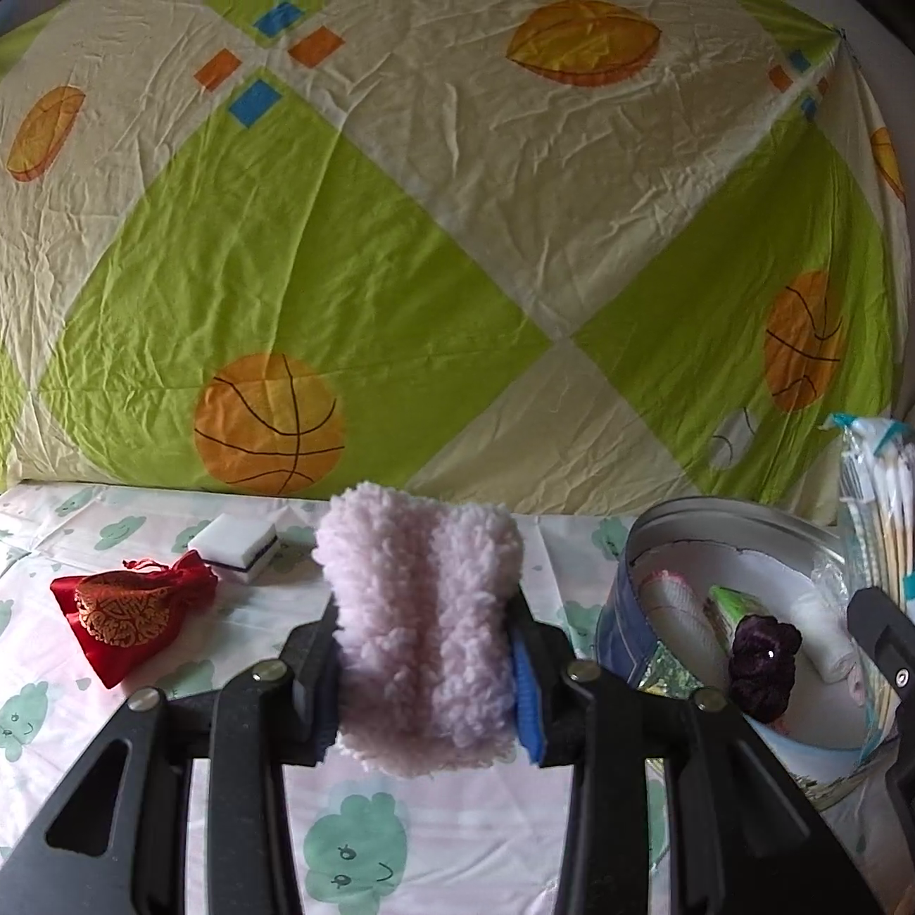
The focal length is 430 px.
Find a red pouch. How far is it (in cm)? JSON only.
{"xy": [122, 609], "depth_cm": 20.8}
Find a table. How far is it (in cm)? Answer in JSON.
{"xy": [87, 704], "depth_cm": 17.1}
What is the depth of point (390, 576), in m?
0.10
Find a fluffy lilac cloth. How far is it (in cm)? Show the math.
Pixel: (418, 620)
Edges: (338, 626), (507, 635)
Apparent size = √((507 - 338)² + (635 - 626)²) = 169 px
Real size ≈ 3.8 cm
Distance from the camera = focal length × real size / apparent size = 430 × 3.8 / 169 = 9.7 cm
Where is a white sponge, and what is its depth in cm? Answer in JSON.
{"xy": [235, 546], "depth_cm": 29.9}
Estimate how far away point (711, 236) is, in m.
0.28
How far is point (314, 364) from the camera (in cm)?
33.1
